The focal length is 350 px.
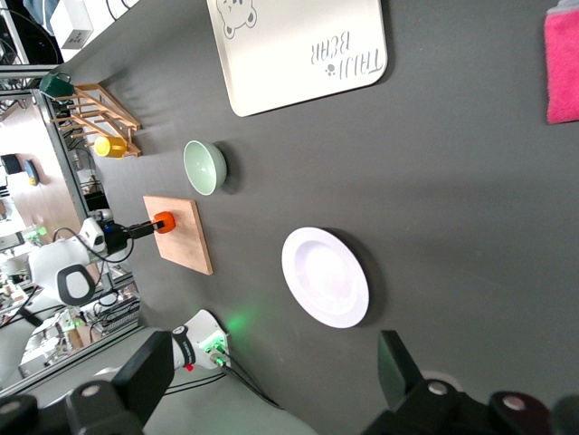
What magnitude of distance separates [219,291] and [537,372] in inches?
33.08

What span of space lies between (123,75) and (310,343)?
968mm

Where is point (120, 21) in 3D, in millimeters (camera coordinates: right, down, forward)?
(-488, -559, 984)

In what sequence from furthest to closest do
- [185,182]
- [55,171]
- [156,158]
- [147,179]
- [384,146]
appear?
1. [55,171]
2. [147,179]
3. [156,158]
4. [185,182]
5. [384,146]

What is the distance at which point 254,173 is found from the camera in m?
0.80

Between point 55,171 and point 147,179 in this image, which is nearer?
point 147,179

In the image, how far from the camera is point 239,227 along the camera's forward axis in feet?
2.98

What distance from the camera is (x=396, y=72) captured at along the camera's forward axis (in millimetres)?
501

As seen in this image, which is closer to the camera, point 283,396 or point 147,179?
point 283,396

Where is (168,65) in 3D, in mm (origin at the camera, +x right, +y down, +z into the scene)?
(-317, -390, 890)

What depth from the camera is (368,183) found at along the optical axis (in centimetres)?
59.5

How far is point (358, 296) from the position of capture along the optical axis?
657 mm

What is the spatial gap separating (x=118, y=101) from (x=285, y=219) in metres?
0.79

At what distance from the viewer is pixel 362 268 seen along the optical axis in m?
0.67

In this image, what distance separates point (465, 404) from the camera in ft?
0.34

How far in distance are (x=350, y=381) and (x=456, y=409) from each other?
2.560 feet

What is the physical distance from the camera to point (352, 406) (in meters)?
0.83

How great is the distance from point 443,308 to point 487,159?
0.828ft

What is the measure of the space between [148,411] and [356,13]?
555 millimetres

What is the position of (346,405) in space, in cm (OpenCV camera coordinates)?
(12.9, 45.2, 84.1)

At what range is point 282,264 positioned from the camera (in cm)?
77.7

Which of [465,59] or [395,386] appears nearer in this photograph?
[395,386]

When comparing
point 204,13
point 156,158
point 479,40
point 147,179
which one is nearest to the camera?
point 479,40
